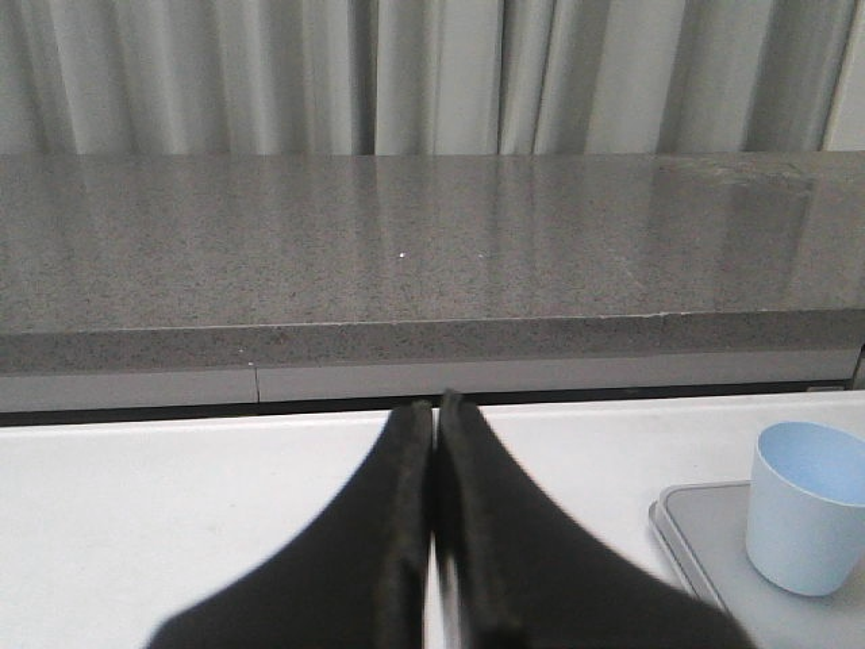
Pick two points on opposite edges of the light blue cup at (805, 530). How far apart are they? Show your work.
True size ≈ 10.0 cm
Endpoints: (805, 422), (805, 594)
Apparent size = 594 − 422 = 172 px
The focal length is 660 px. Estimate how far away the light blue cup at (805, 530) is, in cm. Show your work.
Distance = focal length × true size ÷ apparent size = 660 × 10.0 ÷ 172 = 38.4 cm
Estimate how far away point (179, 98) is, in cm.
107.9
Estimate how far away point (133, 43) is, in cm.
106.4
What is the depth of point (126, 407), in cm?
61.2
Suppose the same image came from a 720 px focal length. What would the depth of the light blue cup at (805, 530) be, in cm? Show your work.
Distance = focal length × true size ÷ apparent size = 720 × 10.0 ÷ 172 = 41.9 cm
